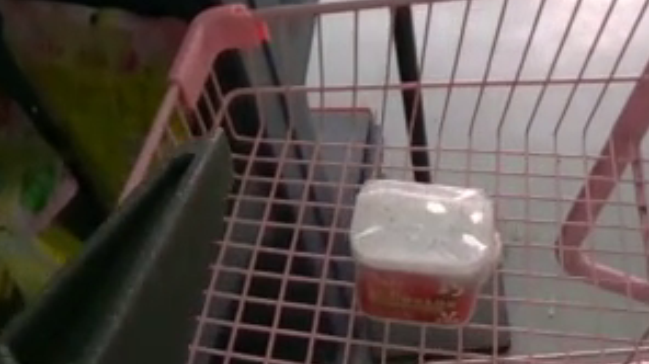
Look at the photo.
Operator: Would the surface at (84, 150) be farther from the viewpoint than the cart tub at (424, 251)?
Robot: Yes
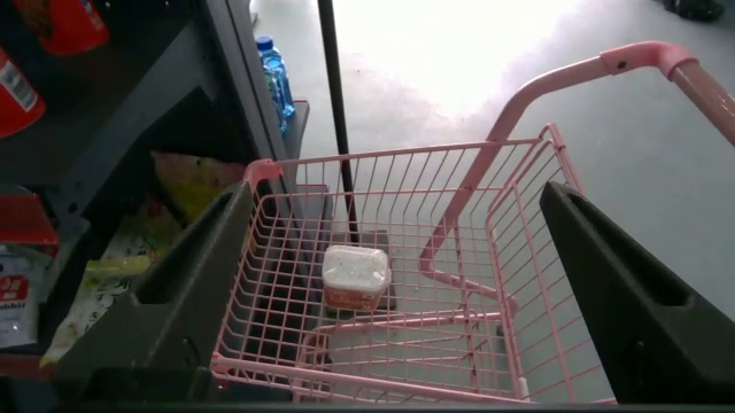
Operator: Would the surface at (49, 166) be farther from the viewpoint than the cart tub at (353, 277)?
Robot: No
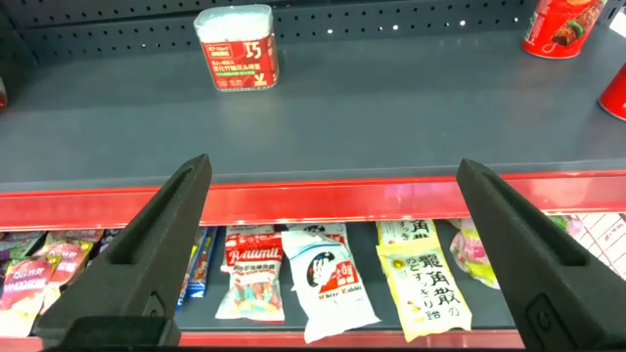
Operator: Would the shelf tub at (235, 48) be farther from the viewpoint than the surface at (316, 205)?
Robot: Yes
